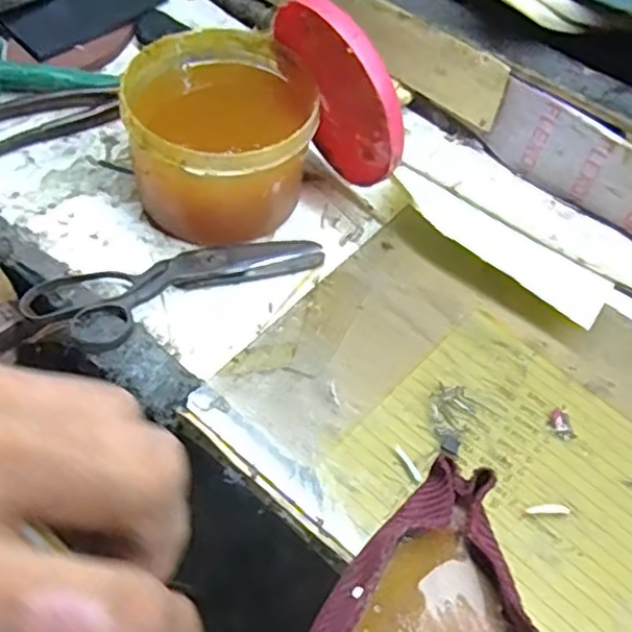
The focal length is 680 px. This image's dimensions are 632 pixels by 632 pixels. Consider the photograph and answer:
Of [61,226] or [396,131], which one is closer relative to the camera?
[396,131]

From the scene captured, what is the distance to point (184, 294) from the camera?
16.53 inches

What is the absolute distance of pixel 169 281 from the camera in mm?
408

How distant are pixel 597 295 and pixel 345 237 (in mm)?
164

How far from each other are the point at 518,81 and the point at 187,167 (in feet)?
0.77

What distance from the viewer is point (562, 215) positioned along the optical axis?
48.5cm

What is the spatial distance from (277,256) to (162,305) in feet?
0.27

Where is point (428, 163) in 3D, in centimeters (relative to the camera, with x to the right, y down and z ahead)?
(8.0, -11.0, 49.7)

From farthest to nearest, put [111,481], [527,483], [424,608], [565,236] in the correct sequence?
[565,236] > [527,483] > [424,608] > [111,481]

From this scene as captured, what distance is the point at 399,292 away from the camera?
43.3cm

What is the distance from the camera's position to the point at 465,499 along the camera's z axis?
0.27 metres

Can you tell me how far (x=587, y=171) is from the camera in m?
0.47

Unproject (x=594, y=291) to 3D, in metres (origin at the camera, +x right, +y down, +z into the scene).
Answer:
(0.176, -0.015, 0.441)

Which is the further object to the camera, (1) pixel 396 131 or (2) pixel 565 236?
(2) pixel 565 236

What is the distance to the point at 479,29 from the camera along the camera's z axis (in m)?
0.48

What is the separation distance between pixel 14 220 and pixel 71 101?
0.12 m

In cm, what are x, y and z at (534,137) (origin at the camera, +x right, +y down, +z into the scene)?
(15.1, -12.4, 48.4)

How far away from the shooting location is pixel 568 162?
474 mm

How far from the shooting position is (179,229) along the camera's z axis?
45.1 cm

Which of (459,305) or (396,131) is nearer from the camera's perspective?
(396,131)

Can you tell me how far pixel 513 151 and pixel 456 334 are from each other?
0.17m

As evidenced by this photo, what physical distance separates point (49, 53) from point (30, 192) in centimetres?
13.9

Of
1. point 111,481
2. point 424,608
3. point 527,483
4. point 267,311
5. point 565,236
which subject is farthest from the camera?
point 565,236
